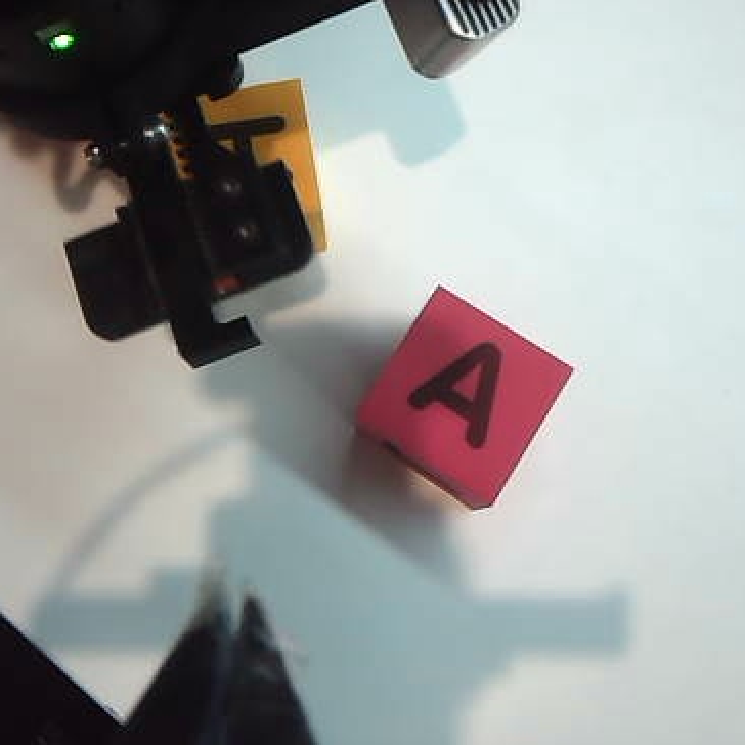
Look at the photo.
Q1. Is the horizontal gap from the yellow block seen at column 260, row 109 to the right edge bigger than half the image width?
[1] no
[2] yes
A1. 2

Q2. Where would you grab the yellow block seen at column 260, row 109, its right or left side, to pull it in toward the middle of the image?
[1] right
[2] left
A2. 1

